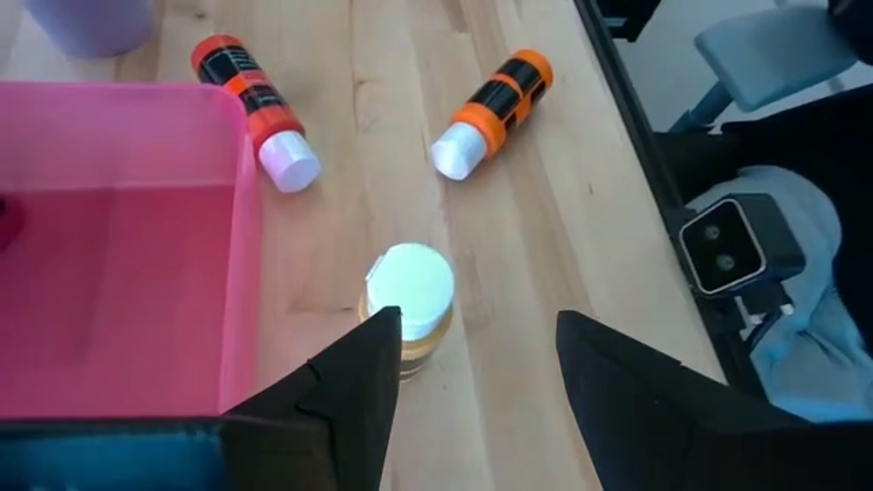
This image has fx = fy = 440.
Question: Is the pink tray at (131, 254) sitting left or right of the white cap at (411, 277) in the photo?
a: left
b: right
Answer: a

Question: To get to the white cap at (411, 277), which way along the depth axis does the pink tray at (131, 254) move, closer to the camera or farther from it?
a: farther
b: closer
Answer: b

